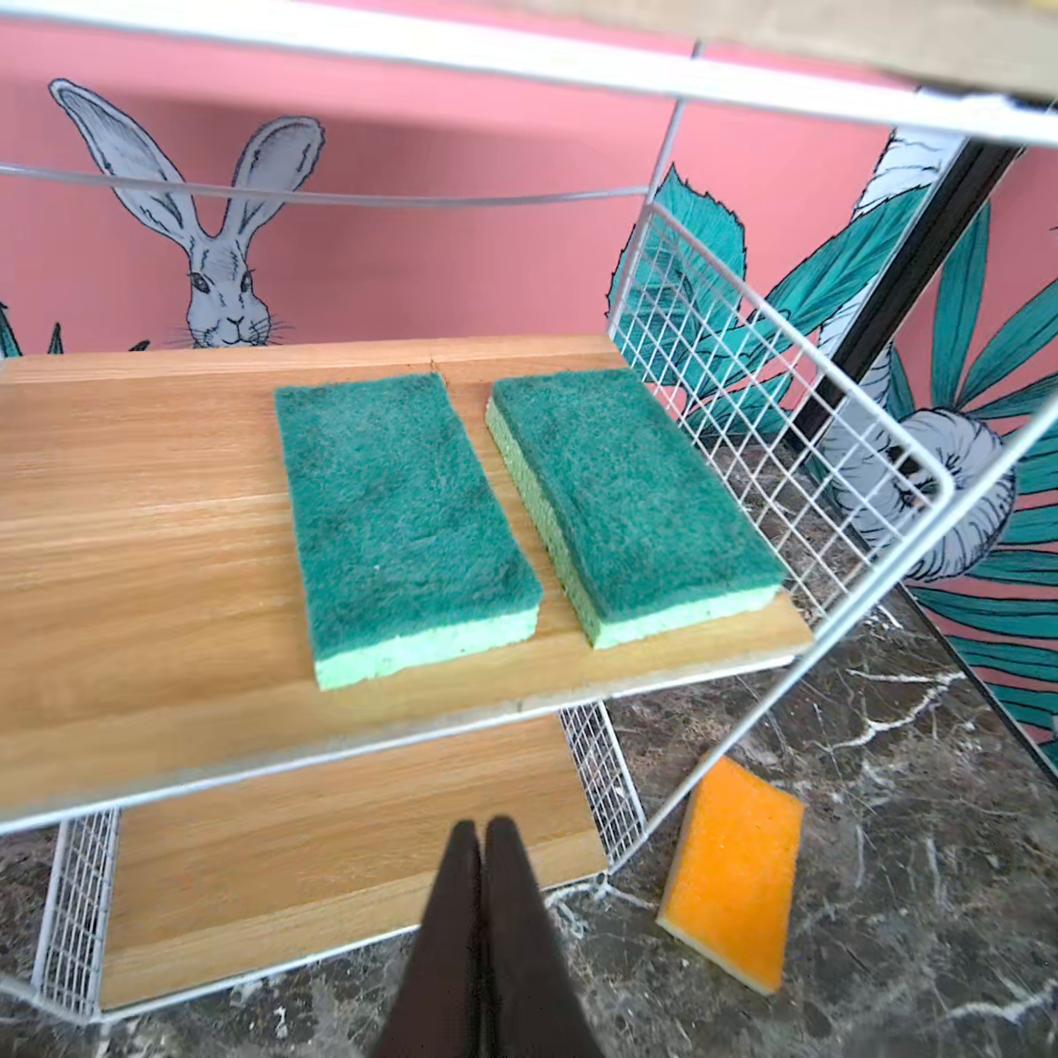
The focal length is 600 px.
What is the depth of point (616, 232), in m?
0.540
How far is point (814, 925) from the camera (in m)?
0.387
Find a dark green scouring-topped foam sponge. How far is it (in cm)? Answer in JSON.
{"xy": [662, 556], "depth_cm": 19.7}
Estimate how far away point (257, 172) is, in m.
0.436
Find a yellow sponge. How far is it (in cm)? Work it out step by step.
Pixel: (733, 868)
Opposite edges: (715, 962), (765, 783)
Span in the image = sqrt((765 - 715)^2 + (962 - 783)^2) = 186 px
Actual span ≈ 11.4 cm
Depth = focal length * actual span / span in the image = 600 * 11.4 / 186 = 36.8 cm
